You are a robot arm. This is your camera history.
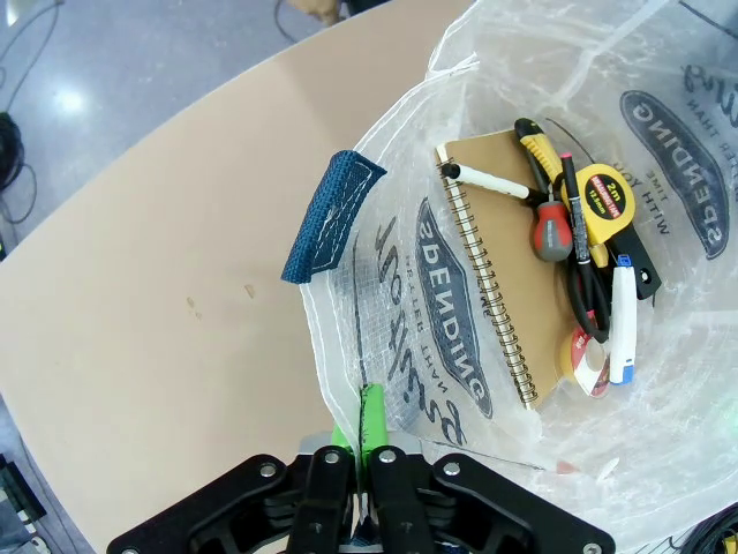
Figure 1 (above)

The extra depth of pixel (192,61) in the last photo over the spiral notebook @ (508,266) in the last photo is 996 mm.
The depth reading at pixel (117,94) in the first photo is 1259 mm.
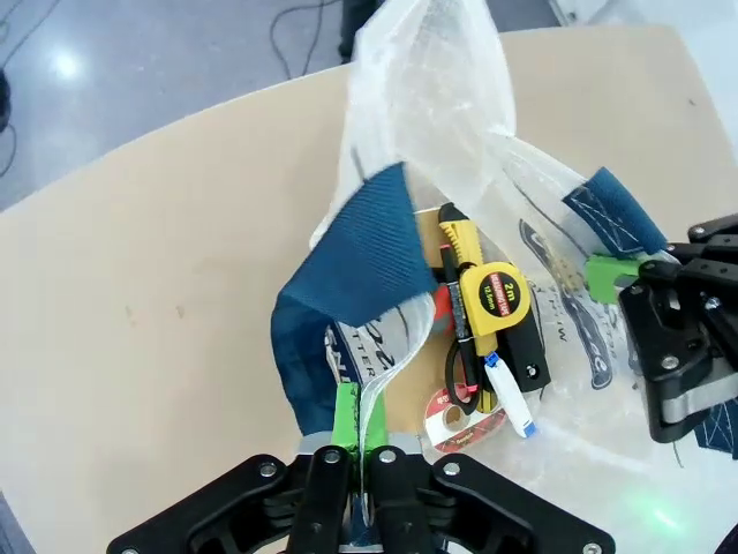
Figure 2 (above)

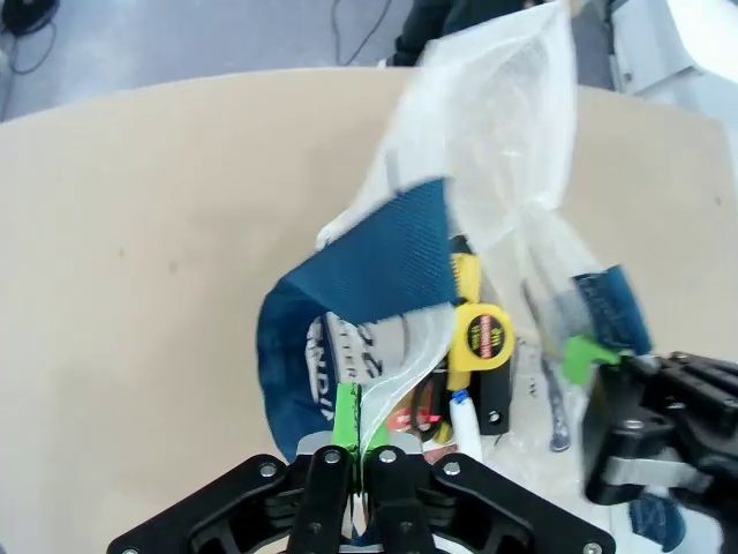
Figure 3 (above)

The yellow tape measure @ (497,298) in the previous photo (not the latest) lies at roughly 312 mm from the camera.
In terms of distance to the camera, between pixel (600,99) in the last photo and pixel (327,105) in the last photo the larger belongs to pixel (600,99) in the last photo.
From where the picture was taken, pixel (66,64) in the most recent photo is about 1127 mm away.
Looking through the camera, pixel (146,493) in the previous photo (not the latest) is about 363 mm away.
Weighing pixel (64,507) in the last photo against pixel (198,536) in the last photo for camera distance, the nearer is pixel (198,536) in the last photo.
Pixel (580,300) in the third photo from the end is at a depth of 275 mm.
